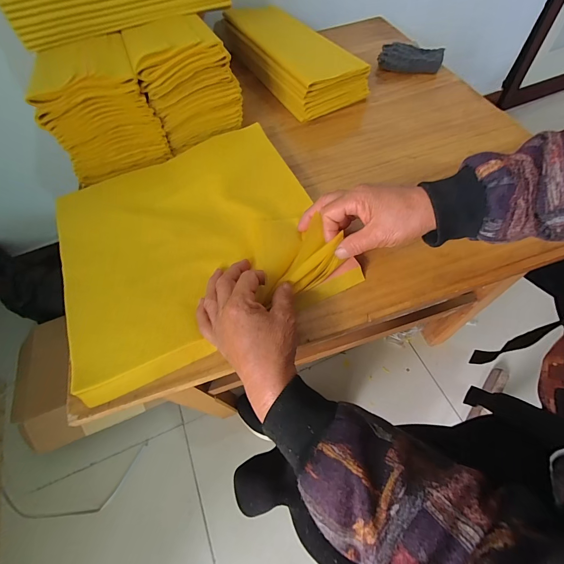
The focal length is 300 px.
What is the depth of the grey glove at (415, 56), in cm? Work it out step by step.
Edge pixels: (378, 55), (442, 63)
Physical size ≈ 11.9 cm
Size in pixels = √((442 - 378)² + (63 - 55)²) = 64 px
Depth = focal length · physical size / size in pixels = 300 · 11.9 / 64 = 55.8 cm
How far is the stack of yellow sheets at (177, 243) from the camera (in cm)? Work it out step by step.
Edge pixels: (64, 300), (312, 204)
Physical size ≈ 33.8 cm
Size in pixels = √((312 - 64)² + (300 - 204)²) = 266 px
Depth = focal length · physical size / size in pixels = 300 · 33.8 / 266 = 38.1 cm
